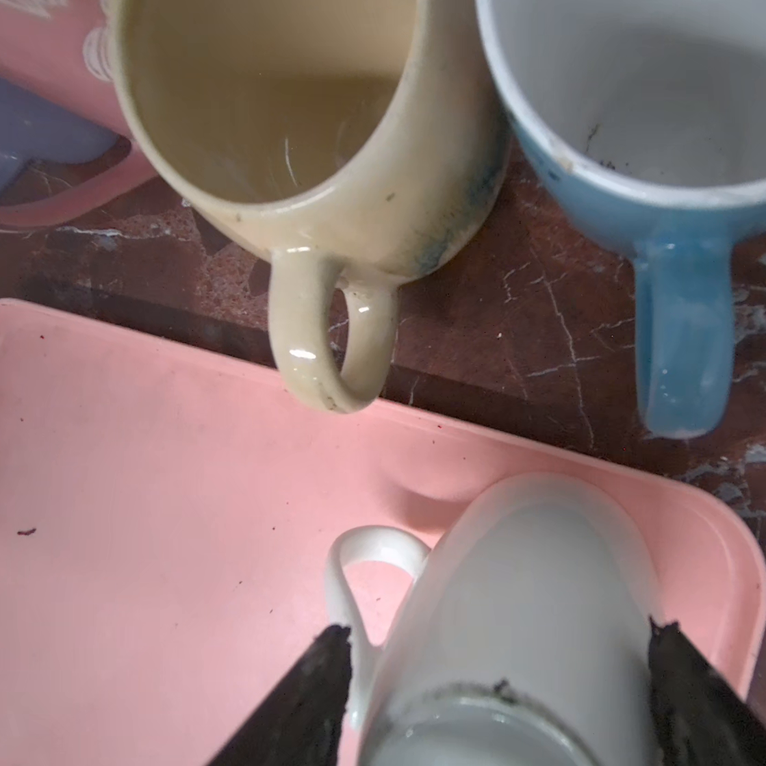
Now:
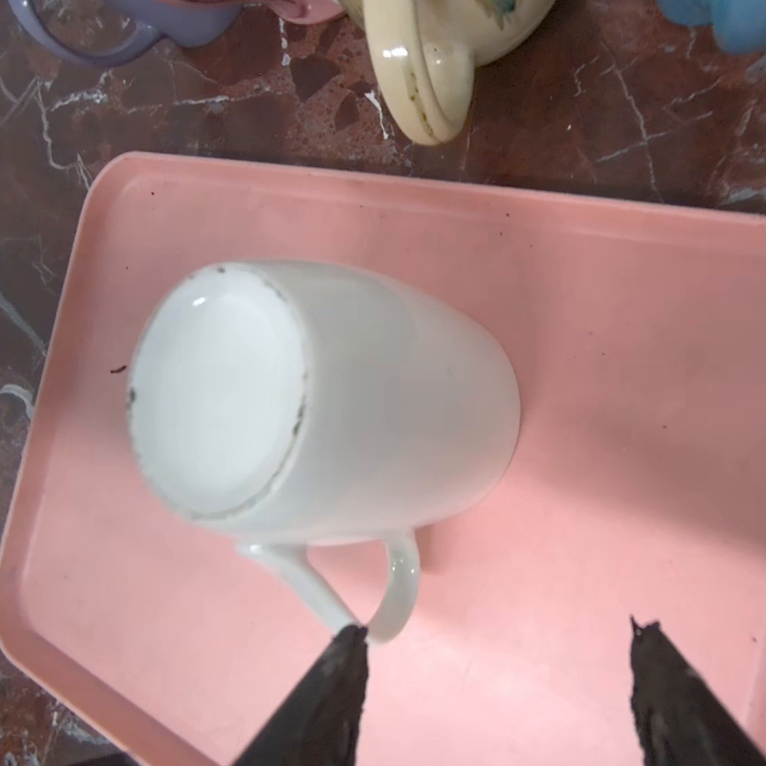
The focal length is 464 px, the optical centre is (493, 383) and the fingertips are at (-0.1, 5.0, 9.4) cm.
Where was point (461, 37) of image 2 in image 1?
[381, 287]
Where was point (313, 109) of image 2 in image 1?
[223, 266]
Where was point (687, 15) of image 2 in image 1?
[616, 249]
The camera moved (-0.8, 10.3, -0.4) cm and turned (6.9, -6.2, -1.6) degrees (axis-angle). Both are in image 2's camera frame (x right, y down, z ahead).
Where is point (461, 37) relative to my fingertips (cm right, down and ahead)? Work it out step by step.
Match in image 1: (381, 287)
Lens distortion: small
With the camera's turn undone = (381, 287) rotated by (-6.9, 6.2, 1.6) degrees = (436, 343)
Parallax in y = 343 − 37 = 306 px
Pixels from centre = 343 − 383 = -40 px
Depth = (focal length × move down − pixels from centre × move ahead) / parallax = (464 × 10.3 − (-40) × (-0.4)) / 306 = (4779.2 − 16) / 306 = 4763.2 / 306 = 15.6 cm
Right of the camera ≈ -1.1 cm
Down from the camera ≈ -10.9 cm
From the fingertips = (right, down, depth) − fingertips = (-1.1, -10.9, 15.6) − (-0.1, 5.0, 9.4) = (-1.0, -15.9, 6.2) cm
Is that point where the fingertips would close? no
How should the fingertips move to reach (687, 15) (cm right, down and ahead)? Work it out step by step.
Match in image 1: (616, 249)
Lens distortion: small
With the camera's turn undone = (616, 249) rotated by (-6.9, 6.2, 1.6) degrees = (670, 308)
Parallax in y = 308 − 15 = 293 px
Pixels from centre = 308 − 383 = -75 px
Depth = (focal length × move down − pixels from centre × move ahead) / parallax = (464 × 10.3 − (-75) × (-0.4)) / 293 = (4779.2 − 30) / 293 = 4749.2 / 293 = 16.2 cm
Right of the camera ≈ 6.8 cm
Down from the camera ≈ -12.1 cm
From the fingertips = (right, down, depth) − fingertips = (6.8, -12.1, 16.2) − (-0.1, 5.0, 9.4) = (6.9, -17.1, 6.8) cm
Is that point where the fingertips would close? no
